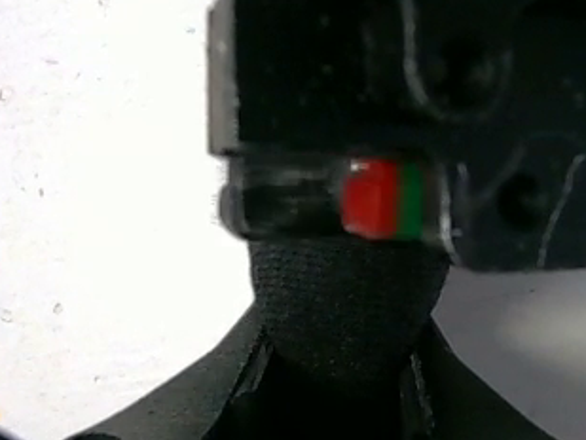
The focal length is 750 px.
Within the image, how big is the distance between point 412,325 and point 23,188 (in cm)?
12.0

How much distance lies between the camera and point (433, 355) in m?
0.104

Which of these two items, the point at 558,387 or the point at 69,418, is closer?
the point at 558,387

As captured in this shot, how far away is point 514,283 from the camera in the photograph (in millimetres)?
148

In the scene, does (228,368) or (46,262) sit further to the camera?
(46,262)

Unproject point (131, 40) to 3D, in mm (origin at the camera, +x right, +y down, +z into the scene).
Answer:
(-38, -43, 182)

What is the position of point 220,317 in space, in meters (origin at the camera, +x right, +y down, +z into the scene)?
(-0.016, 0.022, 0.170)

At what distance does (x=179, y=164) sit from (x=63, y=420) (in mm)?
67

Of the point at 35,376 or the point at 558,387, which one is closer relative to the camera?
the point at 558,387

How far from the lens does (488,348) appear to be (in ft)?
0.491

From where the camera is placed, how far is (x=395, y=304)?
10.4 cm

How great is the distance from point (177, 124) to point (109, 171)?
0.021m

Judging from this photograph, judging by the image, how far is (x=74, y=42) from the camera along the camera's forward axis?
0.615 ft

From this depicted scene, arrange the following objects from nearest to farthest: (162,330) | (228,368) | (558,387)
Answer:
(228,368) < (558,387) < (162,330)

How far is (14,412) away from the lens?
18.9cm

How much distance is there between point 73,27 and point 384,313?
12.3 cm

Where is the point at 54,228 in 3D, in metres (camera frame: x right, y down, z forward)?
(-0.057, 0.002, 0.187)

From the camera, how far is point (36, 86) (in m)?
0.191

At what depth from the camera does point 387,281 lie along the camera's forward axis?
0.103 m

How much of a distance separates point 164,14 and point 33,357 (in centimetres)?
8.8

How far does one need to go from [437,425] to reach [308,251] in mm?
30

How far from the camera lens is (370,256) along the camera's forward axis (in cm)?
10.1

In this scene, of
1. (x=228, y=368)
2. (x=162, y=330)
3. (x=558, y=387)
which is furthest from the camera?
(x=162, y=330)
